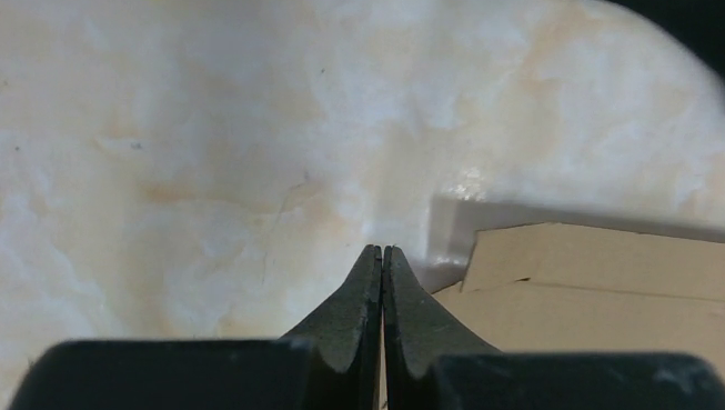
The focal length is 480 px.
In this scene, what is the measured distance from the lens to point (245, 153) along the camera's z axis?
0.563 feet

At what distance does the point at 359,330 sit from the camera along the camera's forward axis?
0.084m

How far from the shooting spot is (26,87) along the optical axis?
0.156 m

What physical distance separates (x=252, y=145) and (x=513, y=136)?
0.099 meters

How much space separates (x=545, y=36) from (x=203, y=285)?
0.520 ft

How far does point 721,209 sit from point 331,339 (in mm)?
211

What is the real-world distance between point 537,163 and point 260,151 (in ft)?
0.353

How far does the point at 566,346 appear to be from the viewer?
0.694 feet

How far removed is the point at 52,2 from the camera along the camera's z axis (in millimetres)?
152

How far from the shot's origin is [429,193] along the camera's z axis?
185 mm

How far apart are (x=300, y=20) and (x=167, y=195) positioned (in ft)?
0.250

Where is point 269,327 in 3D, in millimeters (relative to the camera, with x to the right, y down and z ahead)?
(-36, 48, 189)

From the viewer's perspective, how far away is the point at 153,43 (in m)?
0.158

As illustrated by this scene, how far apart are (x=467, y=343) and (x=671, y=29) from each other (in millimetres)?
168

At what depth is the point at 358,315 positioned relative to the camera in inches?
3.59

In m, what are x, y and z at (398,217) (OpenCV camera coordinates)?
(0.014, 0.005, 0.186)

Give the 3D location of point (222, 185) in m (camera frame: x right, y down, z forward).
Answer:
(-0.050, -0.007, 0.173)

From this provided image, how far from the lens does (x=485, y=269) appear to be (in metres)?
0.193

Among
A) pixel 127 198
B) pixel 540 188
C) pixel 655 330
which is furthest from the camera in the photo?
pixel 655 330

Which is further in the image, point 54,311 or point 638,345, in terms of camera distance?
point 638,345

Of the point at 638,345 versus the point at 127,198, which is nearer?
the point at 127,198

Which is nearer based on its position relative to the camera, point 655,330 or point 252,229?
point 252,229

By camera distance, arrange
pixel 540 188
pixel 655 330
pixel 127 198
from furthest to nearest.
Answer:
pixel 655 330, pixel 540 188, pixel 127 198
